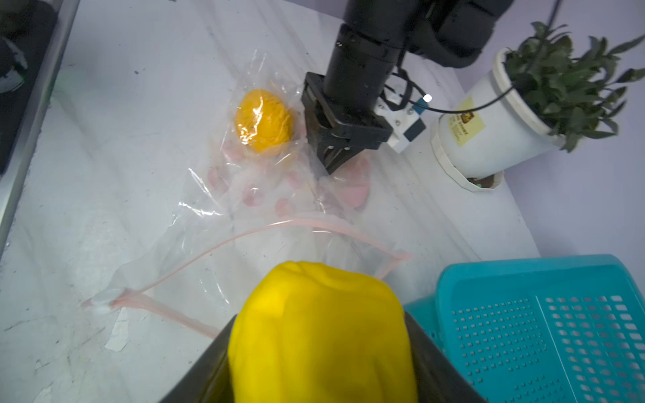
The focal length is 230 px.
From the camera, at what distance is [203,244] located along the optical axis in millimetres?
228

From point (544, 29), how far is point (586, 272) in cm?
30.5

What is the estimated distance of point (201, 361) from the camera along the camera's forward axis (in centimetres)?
6.9

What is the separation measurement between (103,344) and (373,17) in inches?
12.40

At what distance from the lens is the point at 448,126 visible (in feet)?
1.30

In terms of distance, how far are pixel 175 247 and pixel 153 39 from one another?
0.853ft

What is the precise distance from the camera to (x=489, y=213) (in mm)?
415

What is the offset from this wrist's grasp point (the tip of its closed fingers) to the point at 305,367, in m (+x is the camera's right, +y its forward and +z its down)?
(-0.004, -0.035, -0.008)

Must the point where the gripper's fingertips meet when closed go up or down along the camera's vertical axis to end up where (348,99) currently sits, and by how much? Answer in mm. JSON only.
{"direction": "up", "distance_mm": 136}

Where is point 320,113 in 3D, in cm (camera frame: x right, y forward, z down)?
(0.2, 23.0, -7.9)

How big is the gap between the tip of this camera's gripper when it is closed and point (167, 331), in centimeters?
17.3

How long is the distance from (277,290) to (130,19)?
0.40m

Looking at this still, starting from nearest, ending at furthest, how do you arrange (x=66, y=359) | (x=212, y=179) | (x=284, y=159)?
(x=66, y=359) → (x=212, y=179) → (x=284, y=159)

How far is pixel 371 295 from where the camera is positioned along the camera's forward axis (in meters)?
0.08

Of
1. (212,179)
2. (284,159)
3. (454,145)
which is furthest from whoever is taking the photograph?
(454,145)

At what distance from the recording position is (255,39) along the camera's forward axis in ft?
1.18

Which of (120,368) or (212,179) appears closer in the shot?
(120,368)

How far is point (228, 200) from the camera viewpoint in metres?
0.25

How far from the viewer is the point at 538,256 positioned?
1.378 feet

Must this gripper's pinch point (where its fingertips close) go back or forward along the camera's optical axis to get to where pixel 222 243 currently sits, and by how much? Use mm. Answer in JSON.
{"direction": "forward", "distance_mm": 140}

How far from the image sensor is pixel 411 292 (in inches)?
11.61

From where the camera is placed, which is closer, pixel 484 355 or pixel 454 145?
pixel 484 355

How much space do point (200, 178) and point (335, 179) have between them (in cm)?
16.7

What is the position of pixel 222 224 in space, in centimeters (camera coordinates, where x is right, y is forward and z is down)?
(-10.3, 24.2, 2.8)

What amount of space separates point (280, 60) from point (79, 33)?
24.1 centimetres

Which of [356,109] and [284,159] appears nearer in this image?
[356,109]

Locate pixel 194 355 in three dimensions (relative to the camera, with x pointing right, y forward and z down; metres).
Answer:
(-0.107, 0.195, 0.128)
